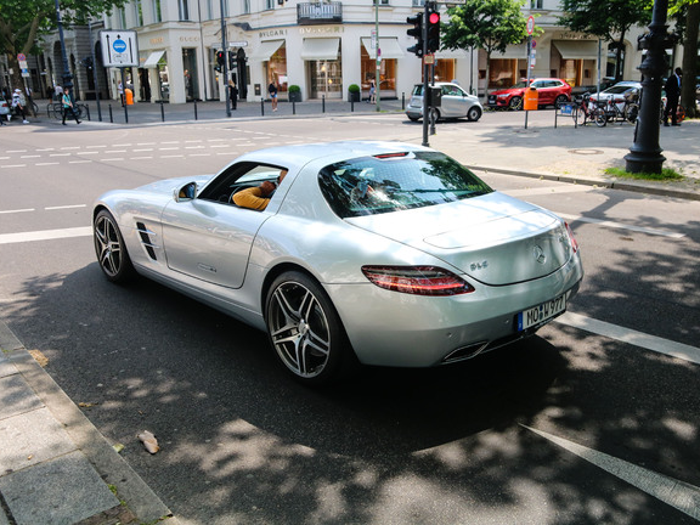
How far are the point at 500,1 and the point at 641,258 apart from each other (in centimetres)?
3707

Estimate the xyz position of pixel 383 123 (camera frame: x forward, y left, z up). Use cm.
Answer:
(2736, -140, 584)

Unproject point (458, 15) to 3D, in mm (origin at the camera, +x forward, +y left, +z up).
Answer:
(40727, -6805, 15468)

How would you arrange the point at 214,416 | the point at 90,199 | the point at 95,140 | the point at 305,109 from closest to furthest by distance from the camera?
the point at 214,416 < the point at 90,199 < the point at 95,140 < the point at 305,109

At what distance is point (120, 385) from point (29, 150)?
729 inches

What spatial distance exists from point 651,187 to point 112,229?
27.8 feet

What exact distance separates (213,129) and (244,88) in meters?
25.4

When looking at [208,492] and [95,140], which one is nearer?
[208,492]

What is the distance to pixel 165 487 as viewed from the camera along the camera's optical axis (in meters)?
3.04

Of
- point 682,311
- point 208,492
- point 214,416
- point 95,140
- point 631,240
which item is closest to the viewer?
point 208,492

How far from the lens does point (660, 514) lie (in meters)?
2.72

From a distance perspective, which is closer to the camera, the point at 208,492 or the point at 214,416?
the point at 208,492

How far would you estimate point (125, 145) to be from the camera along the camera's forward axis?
20.8 meters

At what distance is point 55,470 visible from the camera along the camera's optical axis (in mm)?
3012

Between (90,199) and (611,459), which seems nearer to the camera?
(611,459)

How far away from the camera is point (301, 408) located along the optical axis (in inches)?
148

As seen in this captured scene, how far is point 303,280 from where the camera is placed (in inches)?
149

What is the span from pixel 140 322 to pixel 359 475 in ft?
9.17

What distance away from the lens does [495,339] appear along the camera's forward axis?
11.7 ft

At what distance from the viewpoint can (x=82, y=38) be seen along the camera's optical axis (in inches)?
2495

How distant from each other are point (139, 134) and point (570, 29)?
3448 cm

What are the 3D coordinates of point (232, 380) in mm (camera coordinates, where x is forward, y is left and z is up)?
(4147, 743, -751)

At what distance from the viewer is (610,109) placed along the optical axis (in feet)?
73.3
